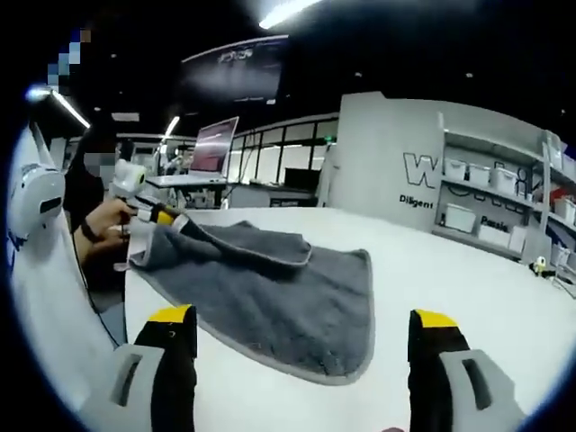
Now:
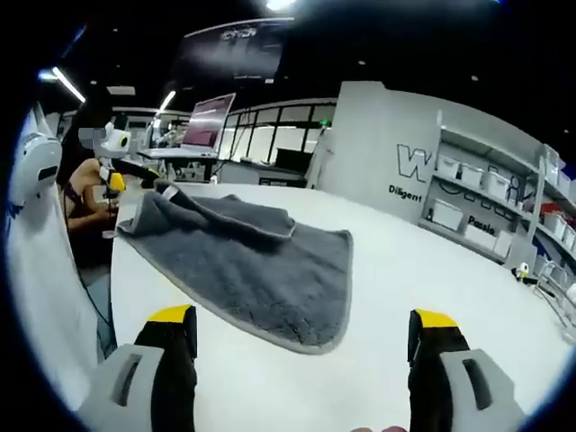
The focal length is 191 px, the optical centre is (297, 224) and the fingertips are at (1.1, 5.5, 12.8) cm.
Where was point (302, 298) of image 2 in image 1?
[323, 328]
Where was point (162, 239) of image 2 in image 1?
[175, 272]
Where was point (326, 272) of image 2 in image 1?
[345, 297]
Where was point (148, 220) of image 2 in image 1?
[159, 253]
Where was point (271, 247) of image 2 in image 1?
[287, 275]
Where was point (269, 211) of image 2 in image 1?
[283, 238]
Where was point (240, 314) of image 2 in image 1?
[261, 349]
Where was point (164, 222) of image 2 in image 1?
[176, 255]
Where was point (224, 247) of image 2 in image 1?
[239, 278]
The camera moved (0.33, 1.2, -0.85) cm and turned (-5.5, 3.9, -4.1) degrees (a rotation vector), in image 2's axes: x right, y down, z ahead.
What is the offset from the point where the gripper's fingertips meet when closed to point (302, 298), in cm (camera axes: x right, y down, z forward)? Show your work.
Same point in image 1: (323, 328)
Lens distortion: too large to triangulate
Estimated depth ~ 20.6 cm
Right of the camera ~ 0.6 cm
Down from the camera ~ 8.5 cm
From the fingertips = (right, down, depth) - fingertips = (0.6, 8.5, 20.6) - (1.1, 5.5, 12.8) = (-0.5, 3.0, 7.8) cm
Between the fingers? no
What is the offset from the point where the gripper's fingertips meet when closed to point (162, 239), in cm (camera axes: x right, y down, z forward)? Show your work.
Same point in image 1: (175, 272)
Lens distortion: too large to triangulate
Estimated depth ~ 23.7 cm
Right of the camera ~ -20.7 cm
Down from the camera ~ 2.4 cm
From the fingertips = (right, down, depth) - fingertips = (-20.7, 2.4, 23.7) - (1.1, 5.5, 12.8) = (-21.8, -3.1, 10.9) cm
Between the fingers? no
